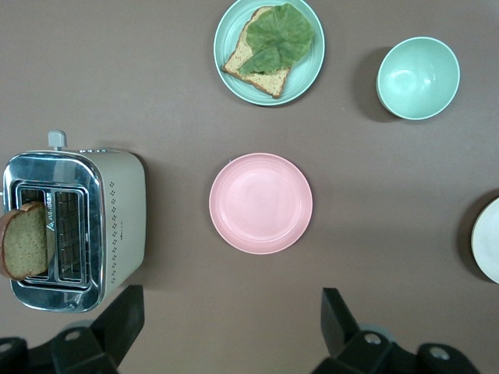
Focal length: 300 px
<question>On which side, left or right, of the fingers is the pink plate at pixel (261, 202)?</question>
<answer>right</answer>
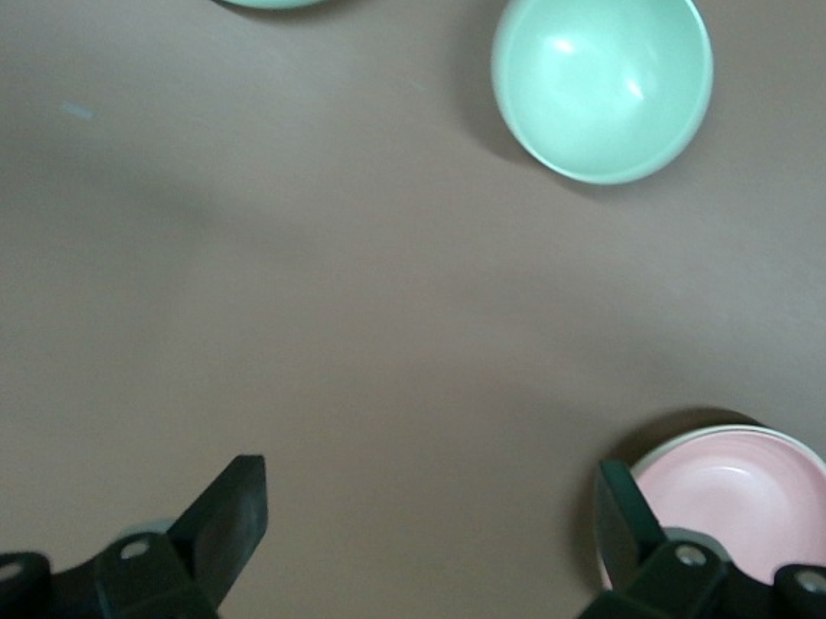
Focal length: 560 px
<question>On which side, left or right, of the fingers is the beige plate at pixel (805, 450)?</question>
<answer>right</answer>
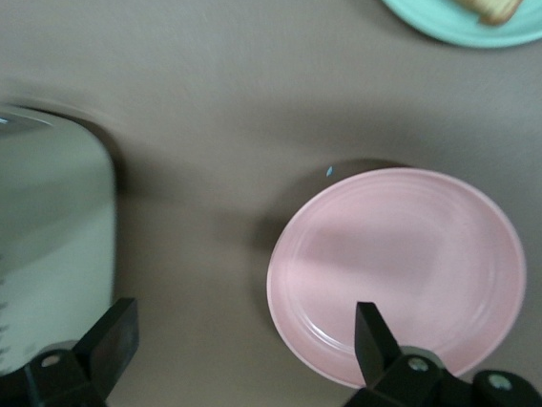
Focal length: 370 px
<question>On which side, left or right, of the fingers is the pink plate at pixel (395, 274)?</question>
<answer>right</answer>
